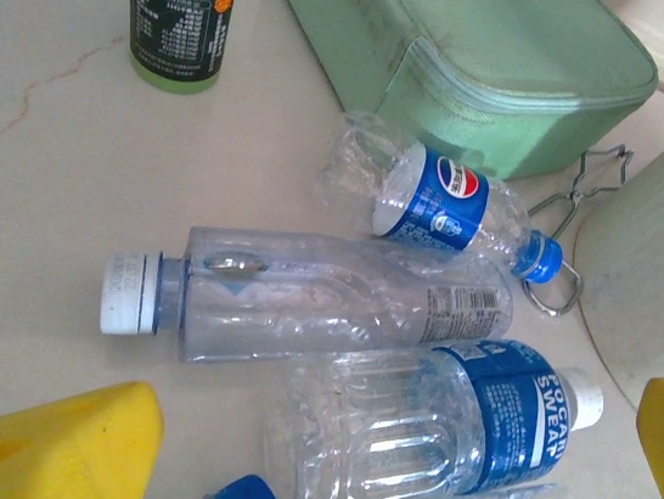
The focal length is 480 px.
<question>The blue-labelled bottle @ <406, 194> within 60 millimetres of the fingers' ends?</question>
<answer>nope</answer>
